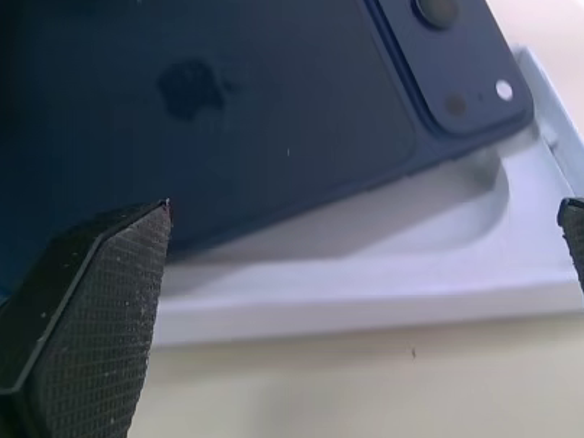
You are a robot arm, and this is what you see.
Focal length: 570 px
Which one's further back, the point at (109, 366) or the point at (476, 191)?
The point at (476, 191).

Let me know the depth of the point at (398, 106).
16.5 cm.

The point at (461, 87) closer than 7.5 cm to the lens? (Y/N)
N.

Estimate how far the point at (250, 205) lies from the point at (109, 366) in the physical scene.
7.0 cm.

